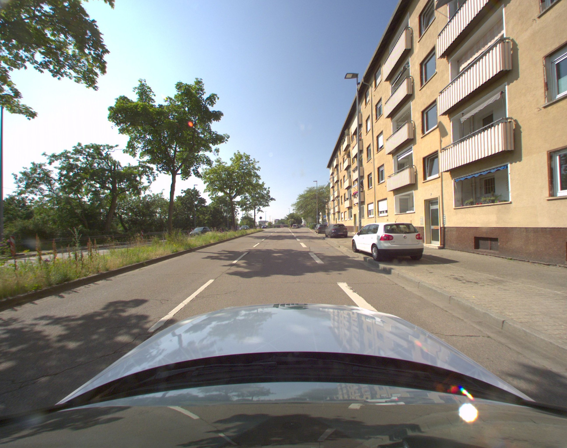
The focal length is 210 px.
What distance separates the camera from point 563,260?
601cm

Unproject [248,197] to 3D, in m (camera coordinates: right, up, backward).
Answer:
(-7.91, 5.00, -43.15)

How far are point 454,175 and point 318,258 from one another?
293 inches

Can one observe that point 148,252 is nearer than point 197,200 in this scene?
Yes

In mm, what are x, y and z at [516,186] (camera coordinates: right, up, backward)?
(7809, 1237, -7237)

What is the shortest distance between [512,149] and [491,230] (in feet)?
9.57

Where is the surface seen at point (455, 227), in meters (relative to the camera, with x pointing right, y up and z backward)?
(7.94, -0.21, -10.00)

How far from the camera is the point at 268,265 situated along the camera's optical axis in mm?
7885

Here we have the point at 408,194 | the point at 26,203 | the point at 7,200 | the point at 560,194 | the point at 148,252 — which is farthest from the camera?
the point at 7,200

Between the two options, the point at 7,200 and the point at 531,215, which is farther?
the point at 7,200

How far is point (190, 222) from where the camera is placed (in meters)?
46.1

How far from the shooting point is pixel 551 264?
6.31m

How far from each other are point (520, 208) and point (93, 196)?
116 ft

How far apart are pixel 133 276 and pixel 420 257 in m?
9.72

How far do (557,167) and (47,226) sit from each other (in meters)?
30.3

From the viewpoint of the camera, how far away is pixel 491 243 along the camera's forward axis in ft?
27.6

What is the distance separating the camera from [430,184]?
11691 millimetres

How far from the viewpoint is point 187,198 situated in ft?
149

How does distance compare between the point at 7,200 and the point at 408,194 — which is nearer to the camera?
the point at 408,194

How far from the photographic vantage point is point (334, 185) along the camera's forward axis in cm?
4318

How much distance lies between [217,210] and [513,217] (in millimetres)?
58393

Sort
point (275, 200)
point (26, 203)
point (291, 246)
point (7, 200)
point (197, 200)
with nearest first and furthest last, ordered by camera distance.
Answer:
point (291, 246), point (26, 203), point (7, 200), point (275, 200), point (197, 200)

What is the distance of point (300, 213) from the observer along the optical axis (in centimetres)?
6066
